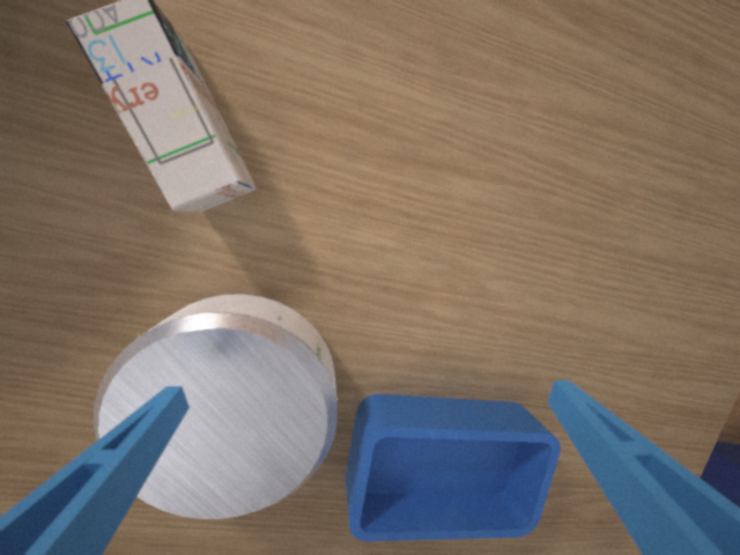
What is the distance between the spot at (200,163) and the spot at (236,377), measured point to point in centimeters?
7 centimetres
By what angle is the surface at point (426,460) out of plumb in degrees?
90 deg
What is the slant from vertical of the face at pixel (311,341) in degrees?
1 deg
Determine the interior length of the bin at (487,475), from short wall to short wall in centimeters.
9 centimetres
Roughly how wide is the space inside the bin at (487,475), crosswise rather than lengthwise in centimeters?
5 centimetres
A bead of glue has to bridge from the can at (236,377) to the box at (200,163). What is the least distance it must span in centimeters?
4 centimetres
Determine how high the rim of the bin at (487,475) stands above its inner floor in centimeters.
2 centimetres
